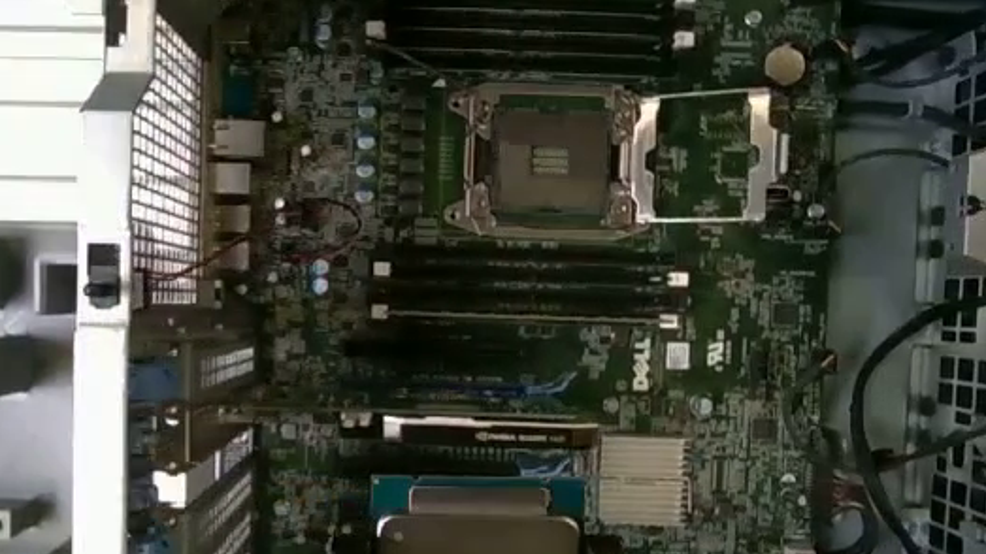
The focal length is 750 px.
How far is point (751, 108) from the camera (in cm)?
34.3
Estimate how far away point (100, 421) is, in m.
0.228
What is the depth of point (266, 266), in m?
0.372
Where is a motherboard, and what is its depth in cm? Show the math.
Position in the image: (528, 230)
Endpoints: (221, 285), (824, 290)
Size in pixels = √((824 − 221)² + (290 − 285)²) = 603 px
Actual size ≈ 30.2 cm
Depth = focal length × actual size / size in pixels = 750 × 30.2 / 603 = 37.6 cm
